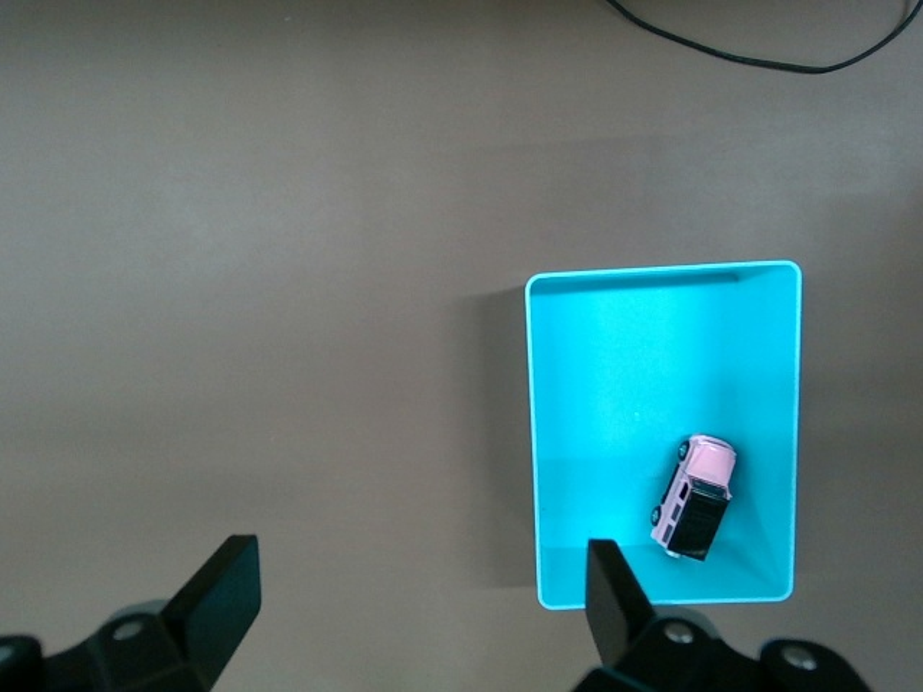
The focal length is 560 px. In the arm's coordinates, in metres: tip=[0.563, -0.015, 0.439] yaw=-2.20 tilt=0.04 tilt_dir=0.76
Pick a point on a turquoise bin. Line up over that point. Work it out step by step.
Turquoise bin: pixel (652, 356)
Going straight down, the gripper lands at: (468, 363)
Error right in the image ≈ 0.182 m
Error up in the image ≈ 0.008 m
Image right, in the arm's axes = (cos(yaw), sin(yaw)) = (cos(-2.20), sin(-2.20)) = (-0.589, -0.808)
Image up, in the arm's axes = (-sin(yaw), cos(yaw)) = (0.808, -0.589)
Move = error right × image right + error up × image up = 0.182 × (-0.589, -0.808) + 0.008 × (0.808, -0.589) = (-0.101, -0.152) m
New position = tip + move = (0.563, -0.015) + (-0.101, -0.152) = (0.462, -0.167) m
Length of the move = √((-0.101)² + (-0.152)²) = 0.182 m
Lined up before moving (within 0.02 m)? 0.182 ≥ 0.02, so no
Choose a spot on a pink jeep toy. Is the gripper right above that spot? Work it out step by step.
Pink jeep toy: pixel (687, 515)
Going straight down, the gripper lands at: (468, 363)
Error right in the image ≈ 0.206 m
Error up in the image ≈ -0.137 m
Image right, in the arm's axes = (cos(yaw), sin(yaw)) = (cos(-2.20), sin(-2.20)) = (-0.589, -0.808)
Image up, in the arm's axes = (-sin(yaw), cos(yaw)) = (0.808, -0.589)
Move = error right × image right + error up × image up = 0.206 × (-0.589, -0.808) + (-0.137) × (0.808, -0.589) = (-0.232, -0.086) m
New position = tip + move = (0.563, -0.015) + (-0.232, -0.086) = (0.331, -0.101) m
Length of the move = √((-0.232)² + (-0.086)²) = 0.247 m
Lined up (within 0.02 m)? 0.247 ≥ 0.02, so no
